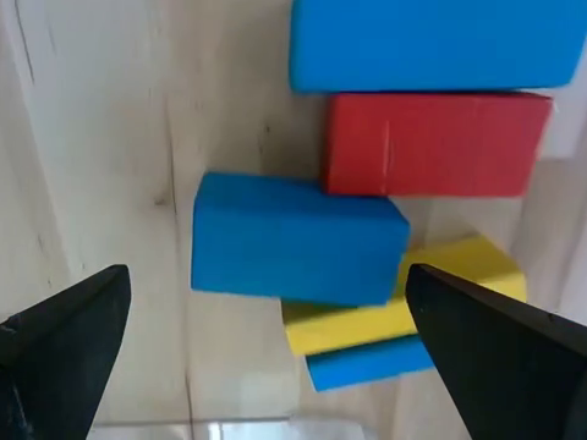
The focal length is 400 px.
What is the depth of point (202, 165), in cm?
13.2
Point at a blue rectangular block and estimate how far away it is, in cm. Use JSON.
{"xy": [377, 361], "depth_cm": 13.1}
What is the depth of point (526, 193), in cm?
13.2
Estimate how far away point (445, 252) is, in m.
0.137
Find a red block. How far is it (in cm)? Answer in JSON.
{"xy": [420, 144], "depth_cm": 11.2}
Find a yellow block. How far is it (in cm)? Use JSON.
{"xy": [324, 328], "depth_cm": 12.7}
